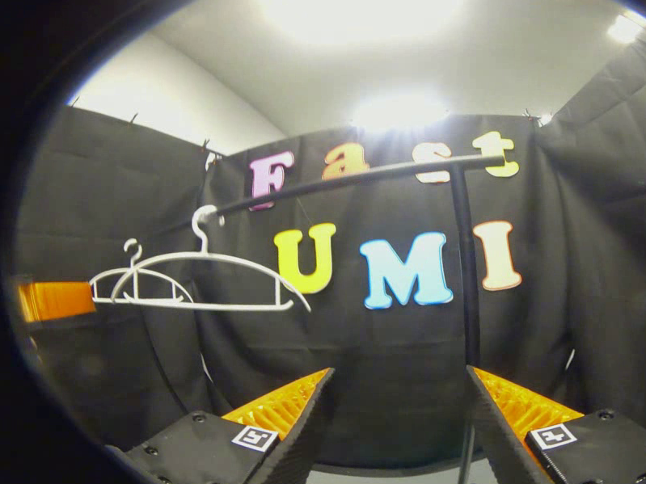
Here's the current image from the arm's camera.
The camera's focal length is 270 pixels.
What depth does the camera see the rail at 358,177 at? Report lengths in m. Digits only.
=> 0.316
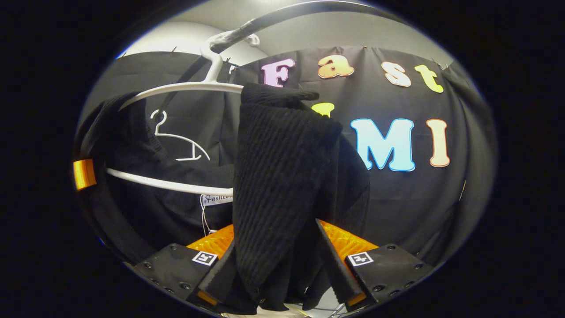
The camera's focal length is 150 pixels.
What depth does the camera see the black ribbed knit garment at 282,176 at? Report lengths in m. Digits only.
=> 0.073
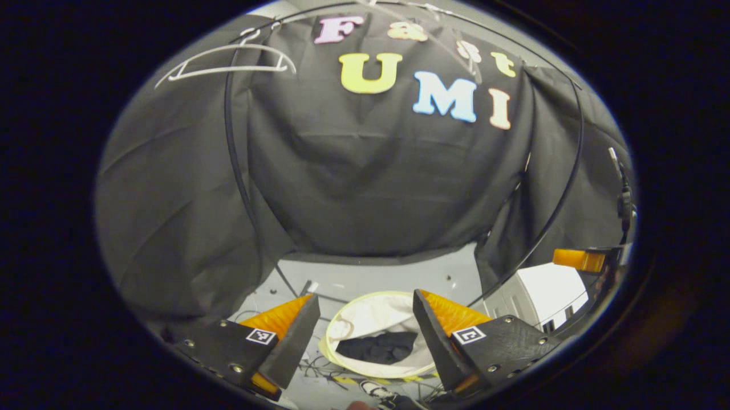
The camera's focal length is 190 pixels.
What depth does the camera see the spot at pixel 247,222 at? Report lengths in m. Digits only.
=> 0.883
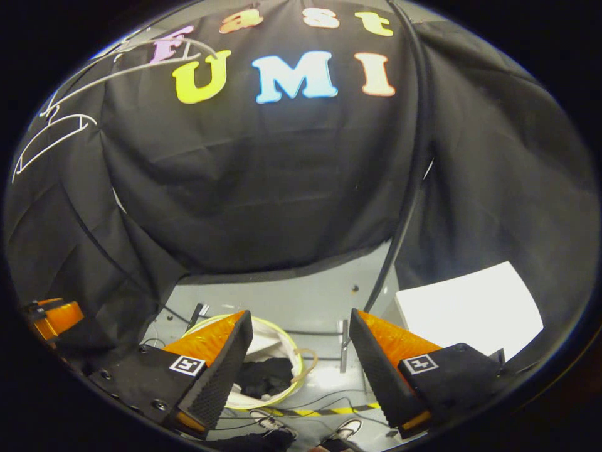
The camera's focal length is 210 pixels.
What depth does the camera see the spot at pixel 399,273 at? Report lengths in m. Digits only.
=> 1.093
